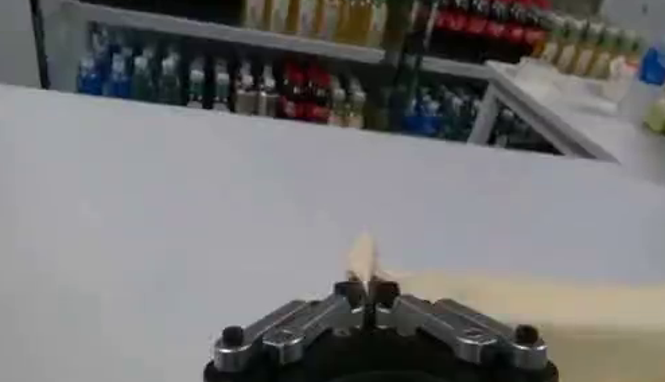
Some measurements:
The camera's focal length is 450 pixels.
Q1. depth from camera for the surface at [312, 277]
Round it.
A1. Its depth is about 15 in.

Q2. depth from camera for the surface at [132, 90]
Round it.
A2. Its depth is about 51 in.

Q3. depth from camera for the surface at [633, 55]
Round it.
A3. Its depth is about 61 in.

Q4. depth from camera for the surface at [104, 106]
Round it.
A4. Its depth is about 21 in.

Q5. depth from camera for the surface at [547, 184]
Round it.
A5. Its depth is about 25 in.

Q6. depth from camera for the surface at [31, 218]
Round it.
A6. Its depth is about 14 in.

